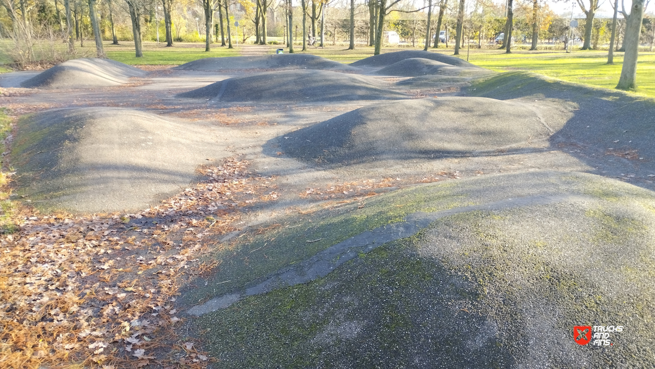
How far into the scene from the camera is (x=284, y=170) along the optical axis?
32.5 ft

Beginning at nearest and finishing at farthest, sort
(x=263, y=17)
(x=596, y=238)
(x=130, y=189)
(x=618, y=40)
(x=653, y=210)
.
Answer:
(x=596, y=238)
(x=653, y=210)
(x=130, y=189)
(x=618, y=40)
(x=263, y=17)

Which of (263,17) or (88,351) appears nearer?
(88,351)

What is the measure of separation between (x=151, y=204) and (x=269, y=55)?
30386mm

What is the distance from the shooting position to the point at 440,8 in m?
41.6

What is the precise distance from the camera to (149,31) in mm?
61812

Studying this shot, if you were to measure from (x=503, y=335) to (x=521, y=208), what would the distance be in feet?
7.09

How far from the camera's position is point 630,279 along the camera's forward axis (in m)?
3.65

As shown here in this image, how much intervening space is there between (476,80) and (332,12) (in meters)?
58.9

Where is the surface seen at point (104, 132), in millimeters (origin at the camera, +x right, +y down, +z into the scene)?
(-5673, -1330, 10406)

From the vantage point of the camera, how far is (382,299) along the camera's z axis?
3.68 meters

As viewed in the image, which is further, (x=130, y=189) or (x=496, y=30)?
(x=496, y=30)

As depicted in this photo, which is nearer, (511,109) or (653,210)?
(653,210)

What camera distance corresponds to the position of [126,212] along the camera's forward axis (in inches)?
291

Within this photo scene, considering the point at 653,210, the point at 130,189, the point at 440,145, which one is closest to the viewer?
the point at 653,210

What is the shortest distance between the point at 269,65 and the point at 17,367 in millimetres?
31808

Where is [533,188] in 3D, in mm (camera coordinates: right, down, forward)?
(2901, 59, 5781)

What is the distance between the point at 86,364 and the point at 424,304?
3.09 meters

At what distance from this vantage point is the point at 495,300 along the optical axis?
345cm

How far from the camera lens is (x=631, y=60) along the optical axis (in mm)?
14047

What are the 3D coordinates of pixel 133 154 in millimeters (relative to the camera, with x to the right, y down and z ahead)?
(-4562, -702, 9633)

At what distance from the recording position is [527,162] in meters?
9.50

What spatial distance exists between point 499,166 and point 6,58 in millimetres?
35553
